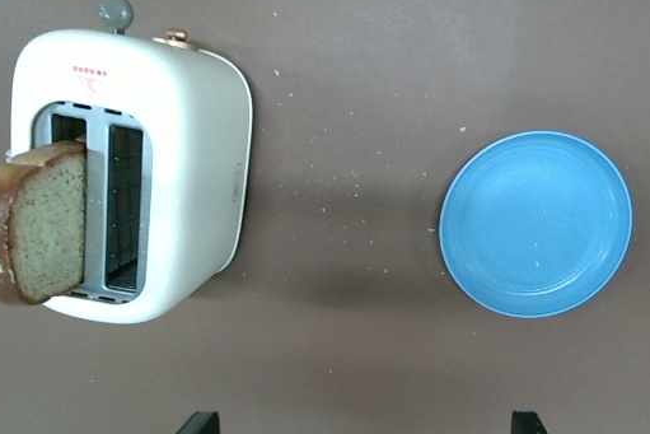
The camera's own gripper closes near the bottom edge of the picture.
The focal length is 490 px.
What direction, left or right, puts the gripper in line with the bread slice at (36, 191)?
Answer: The bread slice at (36, 191)? left.
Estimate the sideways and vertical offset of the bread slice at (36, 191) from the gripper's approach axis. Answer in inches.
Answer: You'd move 8.9 in left and 3.0 in up.
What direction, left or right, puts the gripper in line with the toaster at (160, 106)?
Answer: The toaster at (160, 106)? left.
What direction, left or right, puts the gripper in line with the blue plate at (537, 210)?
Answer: The blue plate at (537, 210)? right.
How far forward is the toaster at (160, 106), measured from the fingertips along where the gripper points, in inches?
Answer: About 7.7 in.
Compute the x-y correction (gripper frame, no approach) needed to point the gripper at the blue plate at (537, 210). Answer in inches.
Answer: Go 6.2 in right and 2.3 in up.
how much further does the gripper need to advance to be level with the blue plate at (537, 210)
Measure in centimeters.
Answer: About 36.3 cm along the axis.
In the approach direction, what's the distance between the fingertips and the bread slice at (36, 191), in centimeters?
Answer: 16.0 cm.
